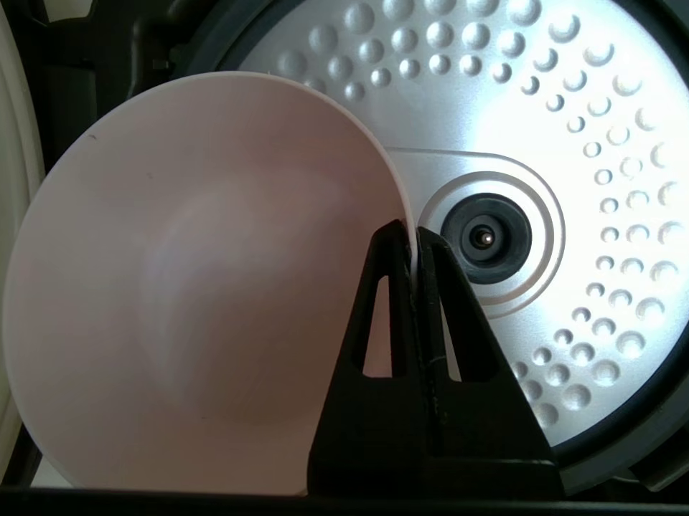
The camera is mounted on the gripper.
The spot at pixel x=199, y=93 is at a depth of 15.6 centimetres.
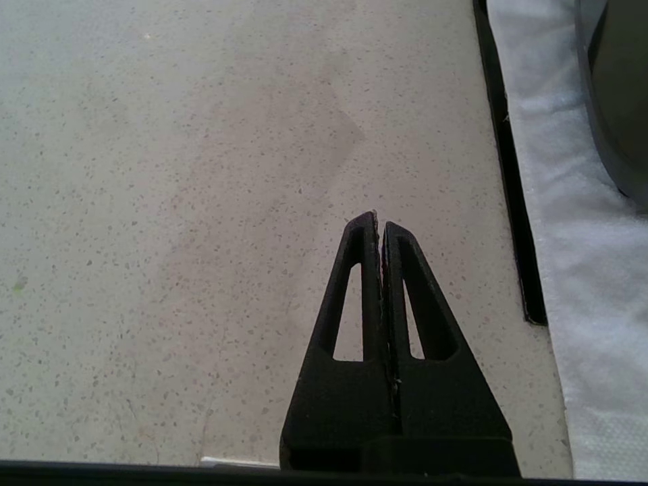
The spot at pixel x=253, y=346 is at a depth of 29.1 centimetres.
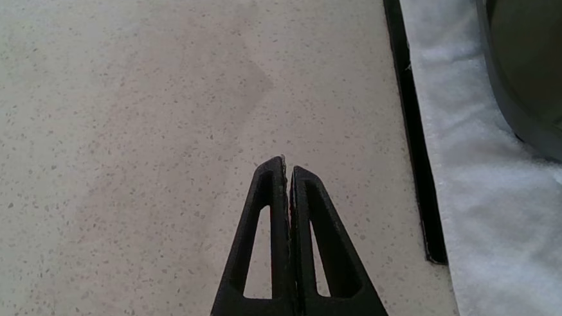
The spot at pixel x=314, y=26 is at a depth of 45.8 centimetres.
